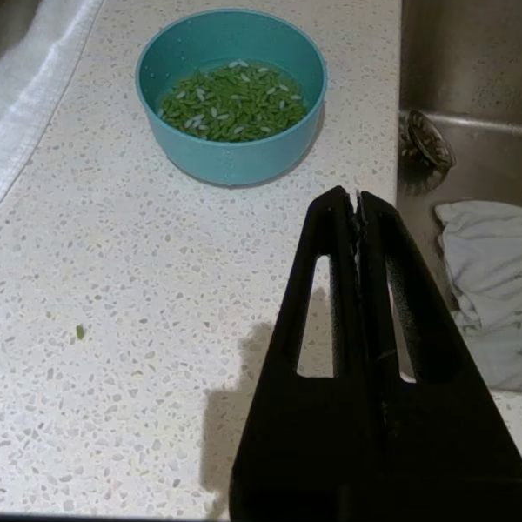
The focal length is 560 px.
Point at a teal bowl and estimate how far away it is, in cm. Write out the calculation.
Location: (217, 37)
Edge pixels: (231, 9), (231, 185)
Apparent size = 185 - 9 = 176 px
Physical size ≈ 10.6 cm
Distance from the camera = focal length × physical size / apparent size = 560 × 10.6 / 176 = 33.7 cm
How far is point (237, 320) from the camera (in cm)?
30.0
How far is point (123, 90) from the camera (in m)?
0.376
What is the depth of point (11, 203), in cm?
33.2
